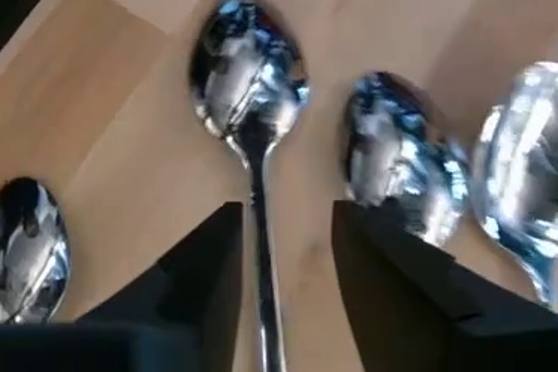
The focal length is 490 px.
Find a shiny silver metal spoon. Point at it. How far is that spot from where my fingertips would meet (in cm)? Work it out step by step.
Where the fingertips would meet: pixel (294, 225), depth ~ 10.9 cm
Shiny silver metal spoon: pixel (537, 145), depth ~ 16.1 cm
Ahead = object depth - fingertip depth = 16.1 - 10.9 = 5.2 cm
Right of the fingertips ~ 8.7 cm
Down from the fingertips ~ -1.7 cm
Straight-line distance = sqrt(ahead**2 + right**2 + down**2) = sqrt(5.2**2 + 8.7**2 + (-1.7)**2) = 10.3 cm
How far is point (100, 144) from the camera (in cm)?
17.3
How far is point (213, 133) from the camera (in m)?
0.170
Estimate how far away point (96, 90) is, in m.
0.177
